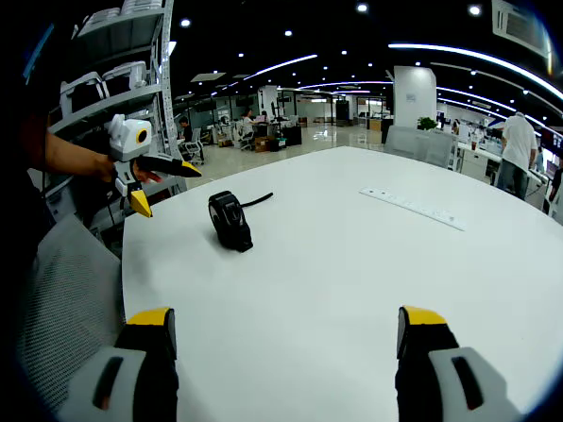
Can you tell me whether pixel (231, 323) or pixel (427, 245) is closer to the camera?
Answer: Pixel (231, 323).
How far into the scene is pixel (157, 263), counting from the camera? Roughly is fine.
Answer: 310 mm.
In this picture, how far from the camera is pixel (334, 286)? Roughly is fine.
Answer: 249 mm.
What's the 3D distance pixel (427, 245) to pixel (231, 323)? Roughly is fine.
Answer: 346 mm.
